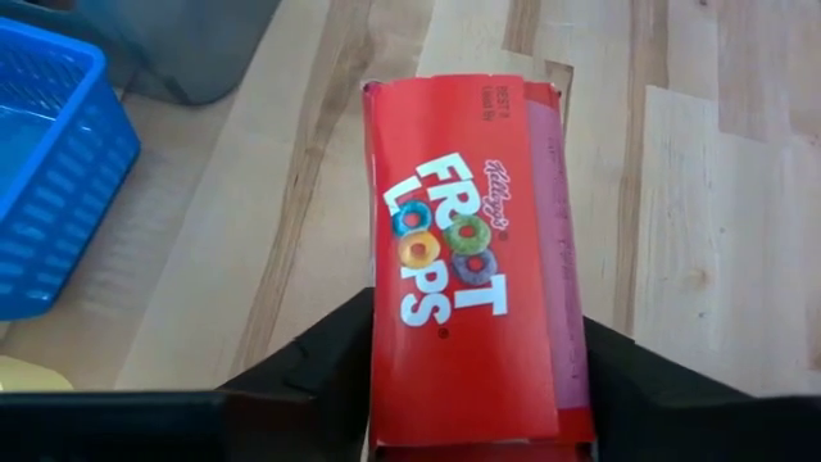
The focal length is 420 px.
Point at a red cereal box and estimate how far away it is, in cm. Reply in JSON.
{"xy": [466, 386], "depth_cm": 6.5}
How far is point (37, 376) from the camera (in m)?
0.167
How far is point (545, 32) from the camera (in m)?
0.245
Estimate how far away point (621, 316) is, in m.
0.198
